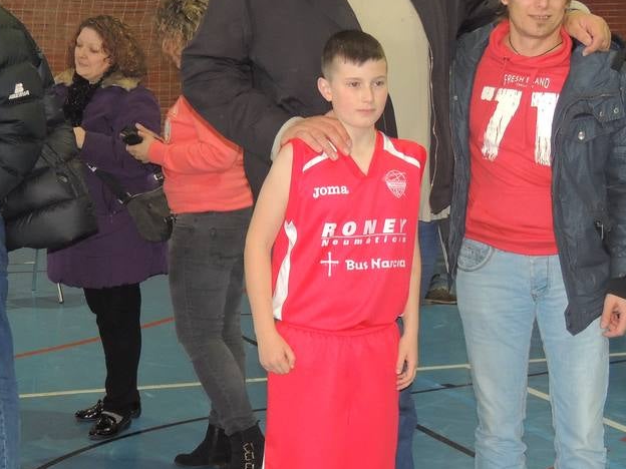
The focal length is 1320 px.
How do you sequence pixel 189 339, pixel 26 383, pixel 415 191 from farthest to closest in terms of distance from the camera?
1. pixel 26 383
2. pixel 189 339
3. pixel 415 191

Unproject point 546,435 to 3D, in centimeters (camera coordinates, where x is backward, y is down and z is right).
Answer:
(-562, 84, 97)

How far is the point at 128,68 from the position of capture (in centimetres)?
548

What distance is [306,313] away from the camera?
3374 mm

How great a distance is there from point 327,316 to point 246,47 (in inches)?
32.7

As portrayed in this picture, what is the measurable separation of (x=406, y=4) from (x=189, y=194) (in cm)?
146

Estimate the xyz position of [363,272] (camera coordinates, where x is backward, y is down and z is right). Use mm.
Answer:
(-3378, 95, 128)

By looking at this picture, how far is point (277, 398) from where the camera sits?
3.41 m

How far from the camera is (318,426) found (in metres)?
3.36

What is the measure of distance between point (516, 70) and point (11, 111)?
155cm

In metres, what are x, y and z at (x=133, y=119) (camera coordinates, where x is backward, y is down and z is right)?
(-5.42, -0.48, -0.74)

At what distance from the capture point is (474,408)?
19.8 ft

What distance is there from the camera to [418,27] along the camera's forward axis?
371 centimetres

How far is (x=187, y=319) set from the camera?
490cm

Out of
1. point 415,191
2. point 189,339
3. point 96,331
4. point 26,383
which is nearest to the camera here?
point 415,191

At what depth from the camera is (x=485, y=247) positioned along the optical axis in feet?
12.2

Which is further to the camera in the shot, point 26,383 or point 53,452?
point 26,383

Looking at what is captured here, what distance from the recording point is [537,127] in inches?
144

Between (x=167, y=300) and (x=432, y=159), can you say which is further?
(x=167, y=300)

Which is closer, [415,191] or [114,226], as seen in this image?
[415,191]

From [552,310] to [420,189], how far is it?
1.61 feet

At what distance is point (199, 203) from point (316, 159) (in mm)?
1555

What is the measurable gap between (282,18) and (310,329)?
88 centimetres
